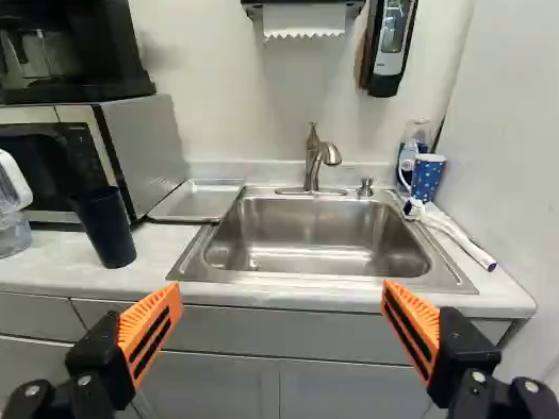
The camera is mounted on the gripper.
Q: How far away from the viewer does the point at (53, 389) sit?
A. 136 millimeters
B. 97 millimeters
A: B
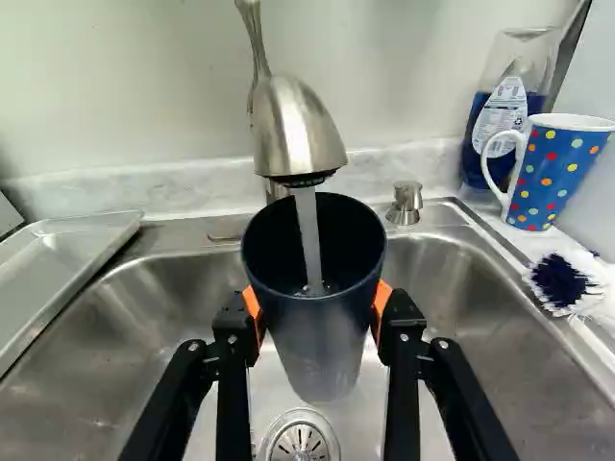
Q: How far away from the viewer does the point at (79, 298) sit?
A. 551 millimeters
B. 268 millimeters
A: B
